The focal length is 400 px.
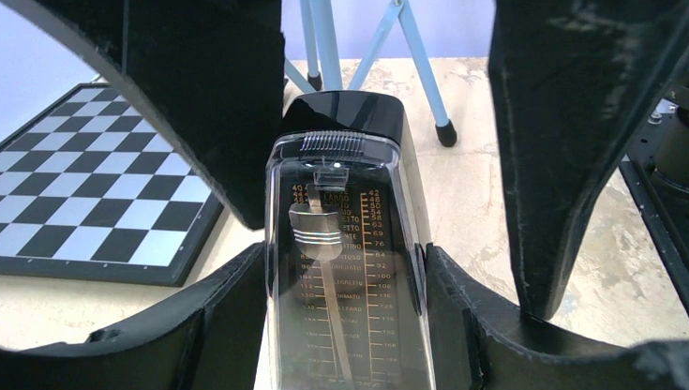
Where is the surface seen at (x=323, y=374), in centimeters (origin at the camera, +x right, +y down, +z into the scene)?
(-0.7, 5.9, 13.4)

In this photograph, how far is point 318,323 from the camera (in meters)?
0.129

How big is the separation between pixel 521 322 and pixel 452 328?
1.8 centimetres

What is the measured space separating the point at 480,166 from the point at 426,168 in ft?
0.174

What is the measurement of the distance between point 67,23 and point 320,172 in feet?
0.214

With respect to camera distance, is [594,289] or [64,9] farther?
[594,289]

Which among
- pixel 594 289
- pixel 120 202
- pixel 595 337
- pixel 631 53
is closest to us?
pixel 631 53

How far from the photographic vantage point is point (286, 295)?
128mm

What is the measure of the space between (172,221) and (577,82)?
363mm

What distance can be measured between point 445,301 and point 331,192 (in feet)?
0.139

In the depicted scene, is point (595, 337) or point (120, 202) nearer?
point (595, 337)

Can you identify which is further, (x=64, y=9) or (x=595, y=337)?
(x=595, y=337)

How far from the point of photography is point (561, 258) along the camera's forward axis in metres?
0.067

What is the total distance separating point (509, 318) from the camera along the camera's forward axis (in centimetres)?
8.1

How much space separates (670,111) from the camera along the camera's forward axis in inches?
14.87

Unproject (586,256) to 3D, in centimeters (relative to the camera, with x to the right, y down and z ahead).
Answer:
(18.9, 4.8, 30.3)

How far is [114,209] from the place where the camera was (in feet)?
1.251

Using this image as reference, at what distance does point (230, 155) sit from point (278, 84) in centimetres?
3.0

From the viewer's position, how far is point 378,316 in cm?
12.6

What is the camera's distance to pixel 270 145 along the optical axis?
136 mm

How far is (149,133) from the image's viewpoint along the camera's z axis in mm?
473

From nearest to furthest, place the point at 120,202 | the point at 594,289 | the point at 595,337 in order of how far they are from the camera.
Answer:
the point at 595,337, the point at 594,289, the point at 120,202

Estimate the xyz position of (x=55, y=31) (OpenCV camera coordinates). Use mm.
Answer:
(-65, -37, 93)
